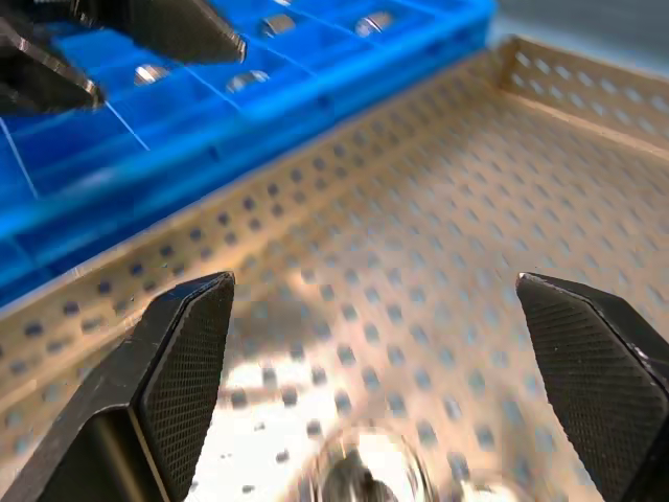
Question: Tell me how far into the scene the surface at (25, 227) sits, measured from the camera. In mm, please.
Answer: About 157mm

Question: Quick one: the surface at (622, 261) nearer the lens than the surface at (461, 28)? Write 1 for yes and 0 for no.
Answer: 1

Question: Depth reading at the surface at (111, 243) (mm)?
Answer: About 180mm

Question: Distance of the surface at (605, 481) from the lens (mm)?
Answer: About 69mm

